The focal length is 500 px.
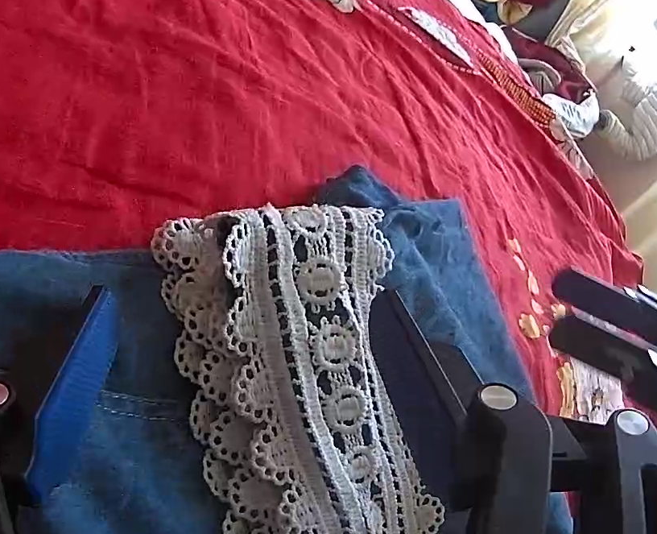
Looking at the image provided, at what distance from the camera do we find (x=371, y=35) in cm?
36.1

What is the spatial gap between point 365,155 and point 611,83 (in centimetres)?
188.3

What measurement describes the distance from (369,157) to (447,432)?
0.21 m

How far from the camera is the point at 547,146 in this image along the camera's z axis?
0.53 meters

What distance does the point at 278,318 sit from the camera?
139 millimetres

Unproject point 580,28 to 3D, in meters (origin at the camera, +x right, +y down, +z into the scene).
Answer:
(1.008, -0.839, 1.561)

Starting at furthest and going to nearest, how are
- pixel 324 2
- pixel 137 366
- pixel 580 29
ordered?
pixel 580 29
pixel 324 2
pixel 137 366

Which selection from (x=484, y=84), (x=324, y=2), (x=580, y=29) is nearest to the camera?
(x=324, y=2)

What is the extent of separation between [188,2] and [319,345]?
17.5cm

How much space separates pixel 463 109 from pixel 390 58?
0.10 meters

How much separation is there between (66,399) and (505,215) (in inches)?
14.16

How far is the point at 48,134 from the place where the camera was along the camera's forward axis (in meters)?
0.14

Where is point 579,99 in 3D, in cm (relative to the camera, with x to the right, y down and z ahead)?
(90.8, -53.5, 151.6)

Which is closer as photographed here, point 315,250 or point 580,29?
point 315,250

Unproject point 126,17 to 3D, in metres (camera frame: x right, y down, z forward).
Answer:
(-0.085, -0.106, 0.179)

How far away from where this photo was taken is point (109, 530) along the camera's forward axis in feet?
0.32

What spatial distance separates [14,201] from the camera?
127mm

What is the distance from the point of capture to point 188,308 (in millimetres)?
136

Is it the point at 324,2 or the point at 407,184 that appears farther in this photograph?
the point at 324,2

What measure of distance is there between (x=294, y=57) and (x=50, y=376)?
232mm

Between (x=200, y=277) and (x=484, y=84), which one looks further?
(x=484, y=84)

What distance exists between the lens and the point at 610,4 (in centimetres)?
146.7

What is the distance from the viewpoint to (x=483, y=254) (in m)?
0.32
